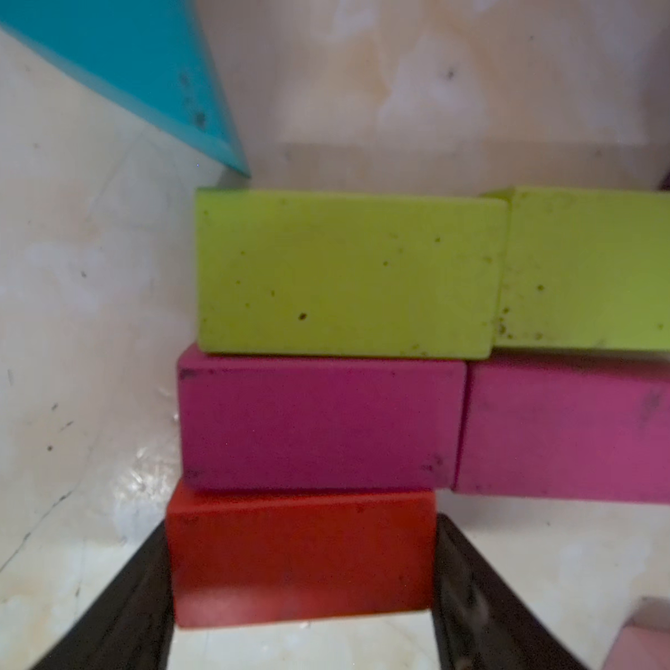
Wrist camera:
<question>Which side of the pale pink wooden block at (x=659, y=645), right or left in the image, would need padding to protect it from a sideways knock against the rectangular red block at (x=268, y=556)?</question>
<answer>left</answer>
<question>Would a coin placed midway between the rectangular red block at (x=268, y=556) and the pale pink wooden block at (x=659, y=645) be on the left of the pale pink wooden block at (x=659, y=645) in the photo?</question>
<answer>yes</answer>
